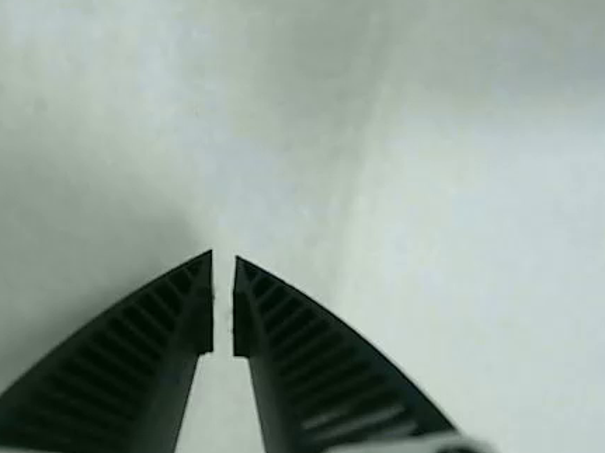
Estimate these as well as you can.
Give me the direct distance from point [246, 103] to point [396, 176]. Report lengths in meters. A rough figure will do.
0.04 meters
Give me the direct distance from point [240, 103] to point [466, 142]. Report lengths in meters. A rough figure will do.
0.05 meters
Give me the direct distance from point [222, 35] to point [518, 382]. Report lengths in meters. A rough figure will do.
0.11 meters
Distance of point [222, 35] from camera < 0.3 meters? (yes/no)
yes
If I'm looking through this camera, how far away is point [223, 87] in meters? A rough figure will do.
0.13 meters
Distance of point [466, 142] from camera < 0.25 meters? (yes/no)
yes
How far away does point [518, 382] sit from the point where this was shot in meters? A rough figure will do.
0.16 meters
